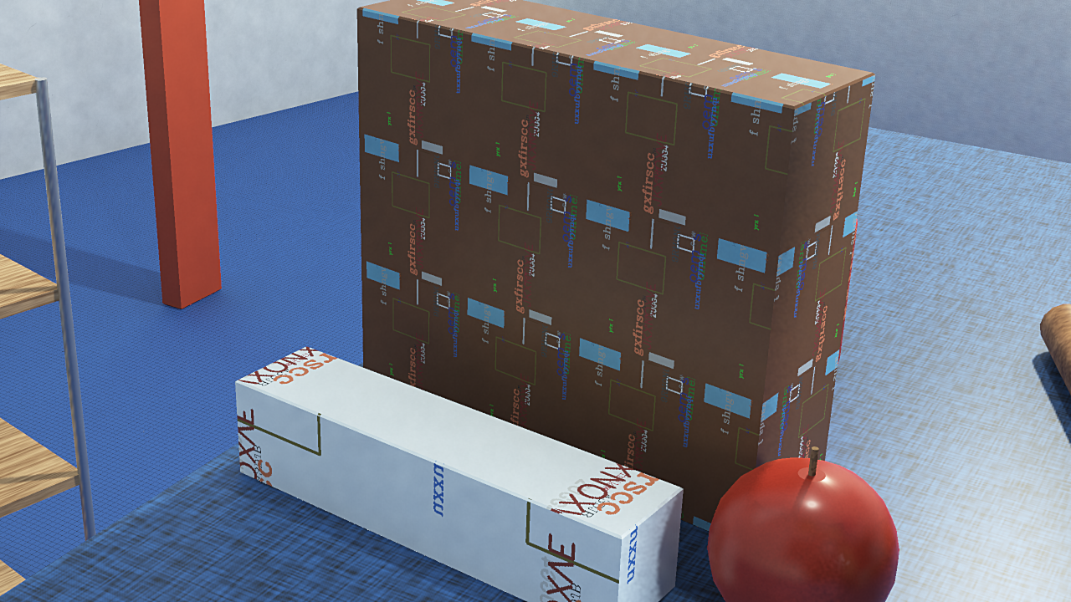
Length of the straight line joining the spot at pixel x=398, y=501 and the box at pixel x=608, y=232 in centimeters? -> 12.9 centimetres
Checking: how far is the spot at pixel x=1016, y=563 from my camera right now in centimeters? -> 56.0 centimetres
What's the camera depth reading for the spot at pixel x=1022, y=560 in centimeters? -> 56.2 centimetres
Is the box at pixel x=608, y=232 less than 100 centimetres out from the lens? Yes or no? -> yes
